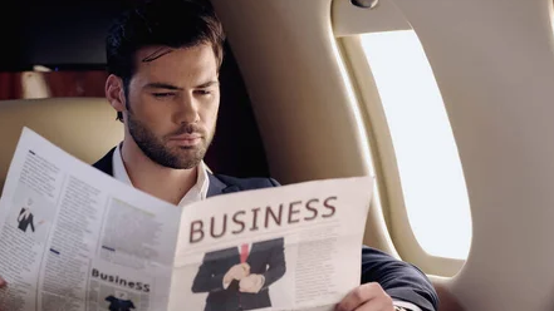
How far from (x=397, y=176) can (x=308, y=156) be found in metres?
0.28

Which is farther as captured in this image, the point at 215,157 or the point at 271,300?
the point at 215,157

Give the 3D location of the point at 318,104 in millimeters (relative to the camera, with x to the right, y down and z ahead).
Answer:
(118, -144, 2744)

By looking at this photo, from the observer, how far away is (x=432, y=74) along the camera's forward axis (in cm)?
247

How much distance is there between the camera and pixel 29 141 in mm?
1497

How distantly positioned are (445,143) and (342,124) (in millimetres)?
290

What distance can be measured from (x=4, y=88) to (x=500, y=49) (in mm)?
1280

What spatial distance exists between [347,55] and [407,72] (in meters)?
0.17

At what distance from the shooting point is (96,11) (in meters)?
2.65

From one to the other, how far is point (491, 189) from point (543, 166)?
19 cm

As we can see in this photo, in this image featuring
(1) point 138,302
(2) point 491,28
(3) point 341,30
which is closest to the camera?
(1) point 138,302

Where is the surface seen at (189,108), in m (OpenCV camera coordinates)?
(-0.18, -0.10, 2.00)

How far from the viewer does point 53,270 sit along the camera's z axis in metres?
1.46

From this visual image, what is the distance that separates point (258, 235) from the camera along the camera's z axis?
53.9 inches

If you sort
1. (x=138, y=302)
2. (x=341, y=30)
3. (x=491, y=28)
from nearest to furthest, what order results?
(x=138, y=302)
(x=491, y=28)
(x=341, y=30)

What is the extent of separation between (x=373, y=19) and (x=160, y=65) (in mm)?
636

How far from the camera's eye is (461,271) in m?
2.36

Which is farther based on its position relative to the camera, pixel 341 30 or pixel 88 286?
pixel 341 30

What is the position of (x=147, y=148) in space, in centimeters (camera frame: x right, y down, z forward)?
(-27, -1, 202)

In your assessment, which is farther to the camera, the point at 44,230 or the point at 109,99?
the point at 109,99

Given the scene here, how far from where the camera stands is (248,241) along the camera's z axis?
136cm

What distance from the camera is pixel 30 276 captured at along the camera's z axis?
1487 millimetres

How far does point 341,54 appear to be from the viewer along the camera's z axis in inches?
105
